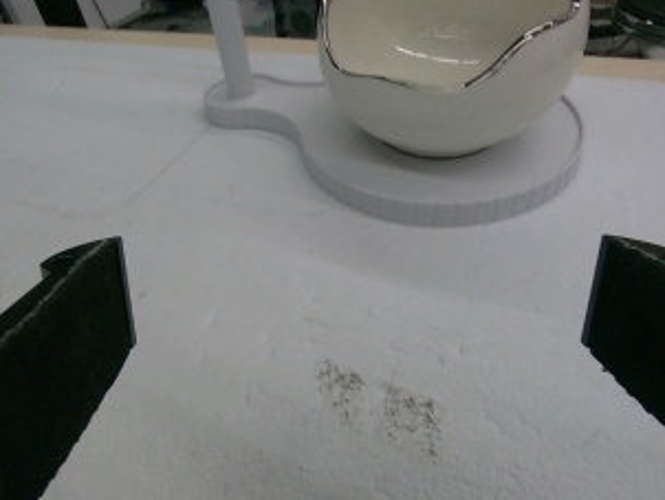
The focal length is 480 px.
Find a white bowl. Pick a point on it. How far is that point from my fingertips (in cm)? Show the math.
Where the fingertips would meet: at (343, 263), depth ≈ 11.2 cm
White bowl: at (452, 45), depth ≈ 29.1 cm
Ahead = object depth − fingertip depth = 29.1 − 11.2 = 17.9 cm
Right of the fingertips ≈ 8.1 cm
Down from the fingertips ≈ -12.2 cm
Straight-line distance = √(ahead² + right² + down²) = √(17.9² + 8.1² + (-12.2)²) = 23.1 cm
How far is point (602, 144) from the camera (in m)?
0.283
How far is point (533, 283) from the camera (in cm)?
21.4
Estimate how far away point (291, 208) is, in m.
0.270
